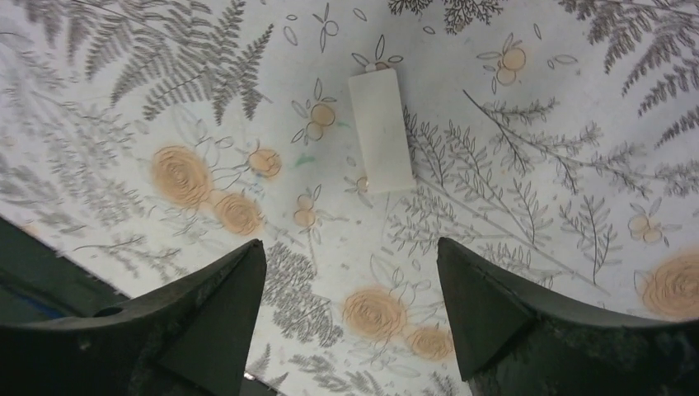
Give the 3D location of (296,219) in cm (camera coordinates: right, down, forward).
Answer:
(-3.4, 1.1, 21.2)

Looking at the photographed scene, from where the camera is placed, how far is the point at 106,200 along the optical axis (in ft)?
0.762

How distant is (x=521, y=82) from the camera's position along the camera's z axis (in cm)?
16.5

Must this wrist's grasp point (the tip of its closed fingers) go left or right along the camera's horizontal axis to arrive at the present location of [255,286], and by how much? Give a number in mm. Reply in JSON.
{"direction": "left", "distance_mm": 35}

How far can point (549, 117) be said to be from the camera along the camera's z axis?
16.8 centimetres

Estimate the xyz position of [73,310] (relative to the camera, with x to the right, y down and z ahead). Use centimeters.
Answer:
(-22.0, 8.6, 27.8)

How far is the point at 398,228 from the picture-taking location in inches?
7.99

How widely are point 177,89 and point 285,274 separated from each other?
0.125 meters

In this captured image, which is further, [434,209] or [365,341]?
[365,341]

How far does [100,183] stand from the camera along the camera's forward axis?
22.8 cm

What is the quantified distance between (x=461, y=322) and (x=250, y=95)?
0.494ft

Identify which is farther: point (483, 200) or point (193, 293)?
point (483, 200)

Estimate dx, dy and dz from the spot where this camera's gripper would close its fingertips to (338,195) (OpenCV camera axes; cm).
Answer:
(-0.7, -2.2, 5.3)

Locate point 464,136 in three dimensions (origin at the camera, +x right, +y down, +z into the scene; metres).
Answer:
(0.056, -0.033, 0.178)

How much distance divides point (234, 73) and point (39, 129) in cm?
14.1

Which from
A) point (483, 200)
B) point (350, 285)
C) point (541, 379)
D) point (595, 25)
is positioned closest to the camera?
point (541, 379)

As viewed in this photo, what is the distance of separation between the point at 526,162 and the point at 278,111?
130 mm

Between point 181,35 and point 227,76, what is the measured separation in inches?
1.20

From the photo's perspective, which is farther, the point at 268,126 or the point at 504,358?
the point at 268,126

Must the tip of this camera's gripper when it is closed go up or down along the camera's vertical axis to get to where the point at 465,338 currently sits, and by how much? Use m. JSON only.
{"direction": "down", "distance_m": 0.025}

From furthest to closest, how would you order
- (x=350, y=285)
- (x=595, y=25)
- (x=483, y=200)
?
(x=350, y=285), (x=483, y=200), (x=595, y=25)

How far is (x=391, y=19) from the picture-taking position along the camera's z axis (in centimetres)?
16.4

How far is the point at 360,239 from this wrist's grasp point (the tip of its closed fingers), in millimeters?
61

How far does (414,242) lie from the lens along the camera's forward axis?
204 mm

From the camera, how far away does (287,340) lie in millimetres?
249

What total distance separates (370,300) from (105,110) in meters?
0.196

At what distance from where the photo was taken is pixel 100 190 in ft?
0.755
